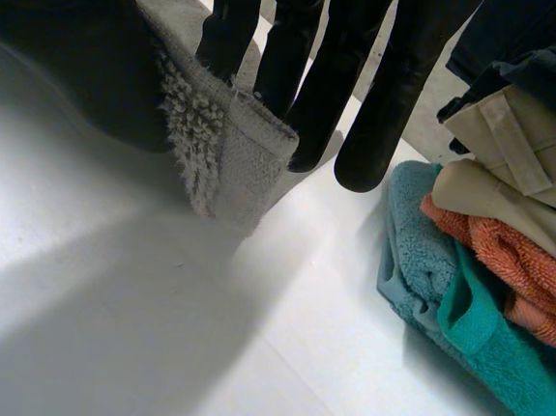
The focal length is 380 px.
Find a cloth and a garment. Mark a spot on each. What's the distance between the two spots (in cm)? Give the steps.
Cloth: at (508, 252), depth ≈ 20.4 cm
Garment: at (508, 128), depth ≈ 19.8 cm
Offset across the image ≈ 6.6 cm
Depth offset = 20.4 - 19.8 = 0.6 cm
Total distance = √(offset across the image² + depth offset²) = √(6.6² + 0.6²) = 6.6 cm
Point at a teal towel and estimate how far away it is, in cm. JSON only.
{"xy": [515, 367], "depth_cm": 20.1}
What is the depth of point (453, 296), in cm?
22.1
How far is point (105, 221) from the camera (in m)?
0.19
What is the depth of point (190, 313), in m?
0.18
